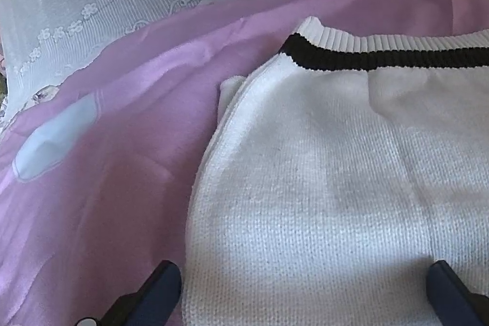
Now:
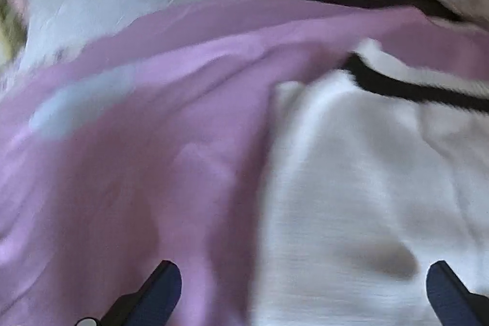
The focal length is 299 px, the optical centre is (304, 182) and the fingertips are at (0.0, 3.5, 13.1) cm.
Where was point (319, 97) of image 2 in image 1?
[256, 85]
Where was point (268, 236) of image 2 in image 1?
[194, 232]
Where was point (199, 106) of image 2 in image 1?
[152, 118]
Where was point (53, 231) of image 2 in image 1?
[34, 259]
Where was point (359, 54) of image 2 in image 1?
[301, 33]
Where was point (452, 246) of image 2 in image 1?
[394, 216]
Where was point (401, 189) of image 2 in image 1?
[338, 162]
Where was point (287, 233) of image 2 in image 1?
[213, 225]
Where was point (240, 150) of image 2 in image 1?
[185, 153]
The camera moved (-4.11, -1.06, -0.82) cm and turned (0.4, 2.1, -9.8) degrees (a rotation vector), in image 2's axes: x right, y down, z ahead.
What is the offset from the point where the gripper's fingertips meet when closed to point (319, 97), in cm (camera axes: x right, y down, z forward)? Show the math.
Match in image 1: (256, 85)
Lens distortion: small
Corrected for the turn = (256, 85) rotated by (-0.4, -2.1, 9.8) degrees = (262, 79)
Disparity in x = 262 - 319 = -57 px
Pixels from centre = 262 - 304 = -42 px
Depth = (focal length × move right - pixels from centre × move ahead) / disparity = (299 × (-4.11) - (-42) × (-0.82)) / (-57) = (-1228.89 - 34.44) / (-57) = -1263.33 / (-57) = 22.2 cm
Right of the camera = (x - centre x) × depth / focal length = (319 - 304) × 22.2 / 299 = 1.1 cm
Down from the camera = (y - centre y) × depth / focal length = (97 - 182) × 22.2 / 299 = -6.3 cm
Offset = (right, down, depth) - fingertips = (1.1, -6.3, 22.2) - (0.0, 3.5, 13.1) = (1.1, -9.8, 9.1) cm
Is that point where the fingertips would close? no
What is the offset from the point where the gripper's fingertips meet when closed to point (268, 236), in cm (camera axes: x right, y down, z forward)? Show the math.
Match in image 1: (194, 232)
Lens distortion: small
Corrected for the turn = (194, 232) rotated by (-0.4, -2.1, 9.8) degrees = (174, 214)
Disparity in x = 174 - 268 = -94 px
Pixels from centre = 174 - 304 = -130 px
Depth = (focal length × move right - pixels from centre × move ahead) / disparity = (299 × (-4.11) - (-130) × (-0.82)) / (-94) = (-1228.89 - 106.6) / (-94) = -1335.49 / (-94) = 14.2 cm
Right of the camera = (x - centre x) × depth / focal length = (268 - 304) × 14.2 / 299 = -1.7 cm
Down from the camera = (y - centre y) × depth / focal length = (236 - 182) × 14.2 / 299 = 2.6 cm
Offset = (right, down, depth) - fingertips = (-1.7, 2.6, 14.2) - (0.0, 3.5, 13.1) = (-1.7, -0.9, 1.1) cm
Is that point where the fingertips would close? maybe
